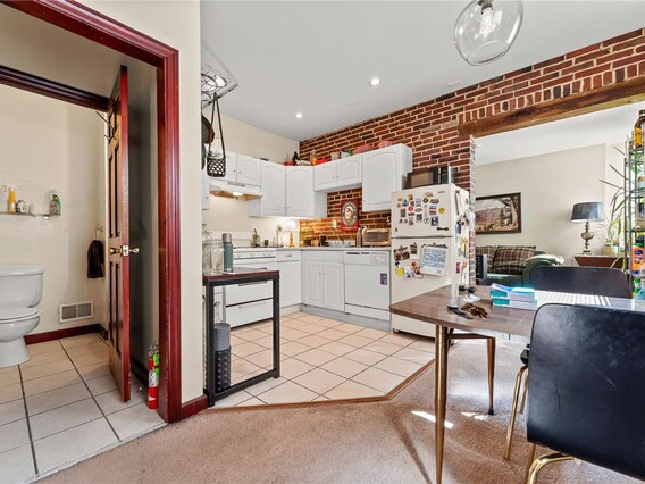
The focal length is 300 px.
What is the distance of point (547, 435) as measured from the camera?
2.81ft

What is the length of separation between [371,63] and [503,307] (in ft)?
8.24

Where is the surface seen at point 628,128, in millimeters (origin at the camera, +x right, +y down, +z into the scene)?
(4377, -1619, 4529)

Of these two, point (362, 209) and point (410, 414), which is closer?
point (410, 414)

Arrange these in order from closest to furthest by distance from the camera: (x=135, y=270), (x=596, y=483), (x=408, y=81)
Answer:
(x=596, y=483) → (x=135, y=270) → (x=408, y=81)

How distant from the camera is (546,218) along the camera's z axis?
582cm

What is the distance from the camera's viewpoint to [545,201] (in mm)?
5837

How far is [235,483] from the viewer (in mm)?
1231

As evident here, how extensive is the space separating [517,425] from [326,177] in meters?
3.36

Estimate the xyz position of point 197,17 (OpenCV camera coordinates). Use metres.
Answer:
(-0.75, -1.34, 1.78)

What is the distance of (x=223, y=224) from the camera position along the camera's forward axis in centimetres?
400

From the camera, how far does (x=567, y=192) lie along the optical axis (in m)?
5.60

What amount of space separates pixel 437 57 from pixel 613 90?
1462 mm

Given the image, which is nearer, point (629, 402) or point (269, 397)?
point (629, 402)

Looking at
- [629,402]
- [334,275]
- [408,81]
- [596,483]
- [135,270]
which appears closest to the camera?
[629,402]

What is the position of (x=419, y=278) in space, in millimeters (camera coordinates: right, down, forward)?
(965, 371, 3080)

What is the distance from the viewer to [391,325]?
10.9 feet

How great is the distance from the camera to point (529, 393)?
871mm

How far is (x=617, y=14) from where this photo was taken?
7.65 feet

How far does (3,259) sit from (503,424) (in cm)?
408

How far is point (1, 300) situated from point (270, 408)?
94.5 inches

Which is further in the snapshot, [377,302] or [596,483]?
[377,302]

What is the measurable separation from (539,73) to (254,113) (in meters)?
3.07
